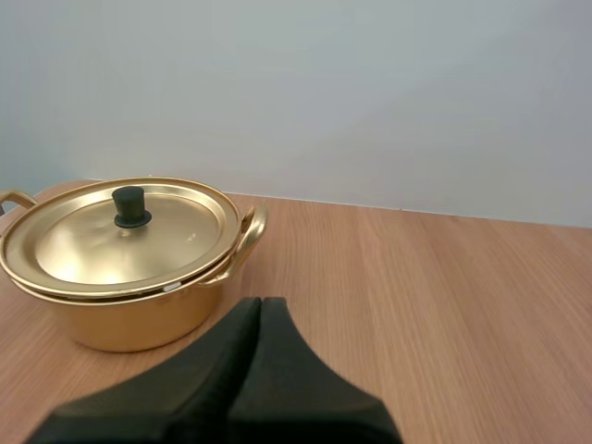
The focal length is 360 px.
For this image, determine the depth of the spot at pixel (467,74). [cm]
39.9 centimetres.
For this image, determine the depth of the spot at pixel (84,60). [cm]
40.5 centimetres.
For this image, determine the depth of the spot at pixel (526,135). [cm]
43.0 centimetres.
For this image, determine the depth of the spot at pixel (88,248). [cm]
23.7 centimetres.
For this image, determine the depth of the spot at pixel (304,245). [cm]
40.1 centimetres.
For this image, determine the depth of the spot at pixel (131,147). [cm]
45.9 centimetres.
